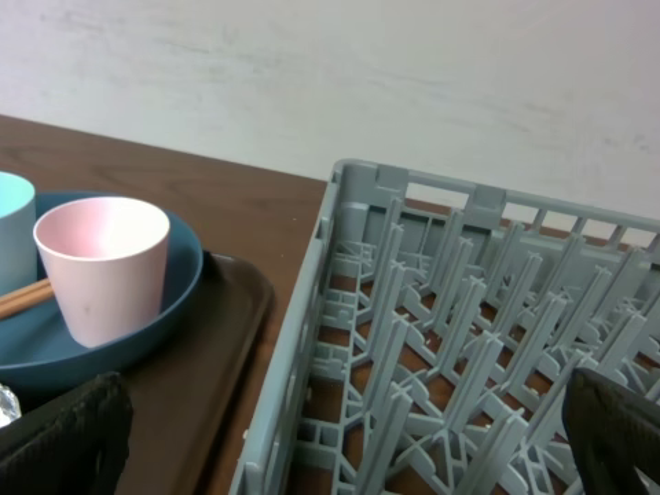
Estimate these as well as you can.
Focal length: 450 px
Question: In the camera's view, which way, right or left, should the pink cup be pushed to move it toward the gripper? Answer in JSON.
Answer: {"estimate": "right"}

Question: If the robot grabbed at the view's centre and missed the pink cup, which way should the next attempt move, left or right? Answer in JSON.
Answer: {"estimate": "left"}

